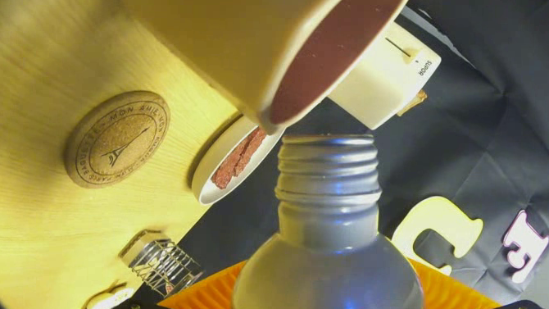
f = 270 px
From the lens, the point at [404, 97] is about 34.6 centimetres away.
Relative to the camera, the cork coaster seen at [116, 138] is deeper than the bottle seen at [327, 306] by 9.6 centimetres.
In the real scene, the cork coaster seen at [116, 138] and the point at [404, 97] are separated by 35.6 centimetres, point to point.
The nearer to the camera, of the point at [464, 38] and the point at [278, 29], is the point at [278, 29].
The distance between the lens and the point at [165, 156] is 24.2 centimetres.
